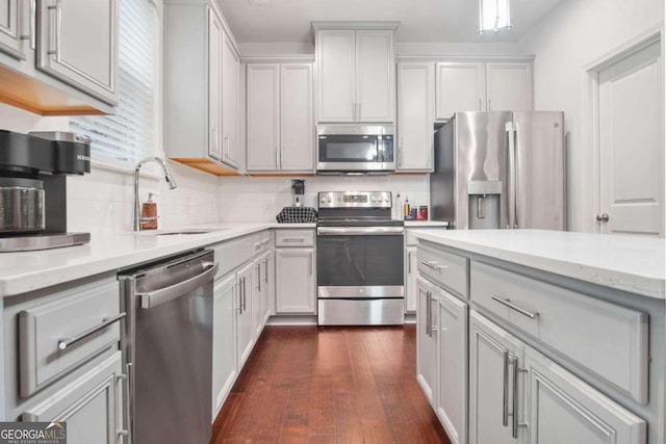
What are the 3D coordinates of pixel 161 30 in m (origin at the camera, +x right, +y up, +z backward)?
(-1.18, 1.32, -2.52)

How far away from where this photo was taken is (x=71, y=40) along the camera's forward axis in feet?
3.93

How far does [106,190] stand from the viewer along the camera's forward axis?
187 centimetres

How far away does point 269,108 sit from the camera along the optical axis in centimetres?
359

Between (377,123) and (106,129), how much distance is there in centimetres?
231

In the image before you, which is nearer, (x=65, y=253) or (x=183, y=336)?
(x=65, y=253)

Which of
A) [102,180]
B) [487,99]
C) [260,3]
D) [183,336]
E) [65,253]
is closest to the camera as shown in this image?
[65,253]

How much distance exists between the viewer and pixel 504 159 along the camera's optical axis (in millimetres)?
3137

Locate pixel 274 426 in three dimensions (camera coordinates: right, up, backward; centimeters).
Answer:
(-28, -97, -174)

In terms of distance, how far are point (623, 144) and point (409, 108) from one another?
69.3 inches

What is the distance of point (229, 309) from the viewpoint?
189cm

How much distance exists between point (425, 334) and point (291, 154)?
7.65ft

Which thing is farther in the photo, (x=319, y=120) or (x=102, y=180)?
(x=319, y=120)

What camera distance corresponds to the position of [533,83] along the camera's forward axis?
363cm

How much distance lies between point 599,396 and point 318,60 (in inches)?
134

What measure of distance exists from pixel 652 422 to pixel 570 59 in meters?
3.40

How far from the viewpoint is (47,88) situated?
1167 mm

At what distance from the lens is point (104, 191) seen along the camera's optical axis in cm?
186

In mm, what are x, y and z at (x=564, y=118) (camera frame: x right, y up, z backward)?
(2007, 902, -3182)

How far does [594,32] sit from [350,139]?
2.08m

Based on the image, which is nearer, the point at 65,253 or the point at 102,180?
the point at 65,253

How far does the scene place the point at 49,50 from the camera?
1.09 metres

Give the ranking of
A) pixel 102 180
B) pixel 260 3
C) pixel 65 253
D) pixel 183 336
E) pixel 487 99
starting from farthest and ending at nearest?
pixel 487 99 > pixel 260 3 > pixel 102 180 > pixel 183 336 > pixel 65 253
